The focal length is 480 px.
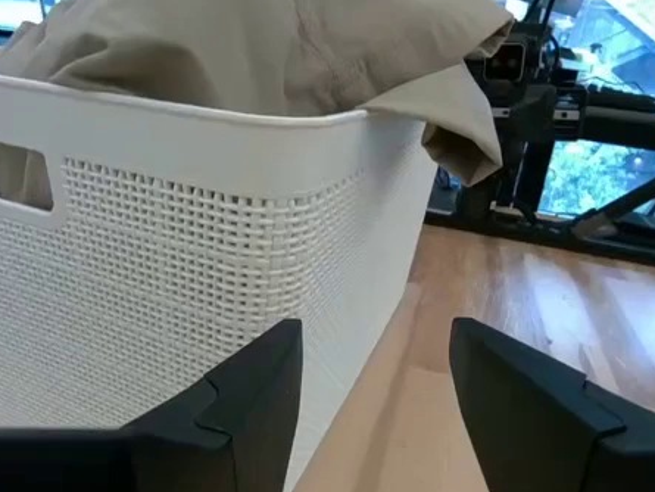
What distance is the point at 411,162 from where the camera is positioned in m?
0.31

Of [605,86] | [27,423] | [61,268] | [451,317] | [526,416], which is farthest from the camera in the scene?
[605,86]

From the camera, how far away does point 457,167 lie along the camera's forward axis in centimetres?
24.4

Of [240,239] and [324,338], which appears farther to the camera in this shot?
[324,338]

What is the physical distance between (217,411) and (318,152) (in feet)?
0.37

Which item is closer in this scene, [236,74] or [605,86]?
[236,74]

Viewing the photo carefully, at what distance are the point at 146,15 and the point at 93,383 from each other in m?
0.17

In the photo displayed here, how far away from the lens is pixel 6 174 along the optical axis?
0.721 feet

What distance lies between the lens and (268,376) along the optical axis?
2.88 inches

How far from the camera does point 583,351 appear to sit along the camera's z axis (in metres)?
0.46

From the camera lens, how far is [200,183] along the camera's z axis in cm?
16.0

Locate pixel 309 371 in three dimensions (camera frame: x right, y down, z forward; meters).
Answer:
(-0.008, 0.059, 0.221)

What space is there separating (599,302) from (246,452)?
2.011 ft

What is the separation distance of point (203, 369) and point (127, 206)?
74 millimetres

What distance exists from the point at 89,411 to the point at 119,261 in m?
0.11

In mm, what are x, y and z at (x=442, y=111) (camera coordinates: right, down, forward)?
(47, -55, 197)

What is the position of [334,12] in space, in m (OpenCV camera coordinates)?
(0.003, -0.099, 0.205)

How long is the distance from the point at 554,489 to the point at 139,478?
0.05 m

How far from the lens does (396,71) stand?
0.713ft

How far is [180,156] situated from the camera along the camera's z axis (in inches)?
6.20

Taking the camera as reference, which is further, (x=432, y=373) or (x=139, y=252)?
(x=432, y=373)

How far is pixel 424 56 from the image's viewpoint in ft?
0.72

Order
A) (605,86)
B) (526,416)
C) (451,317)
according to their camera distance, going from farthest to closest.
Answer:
1. (605,86)
2. (451,317)
3. (526,416)
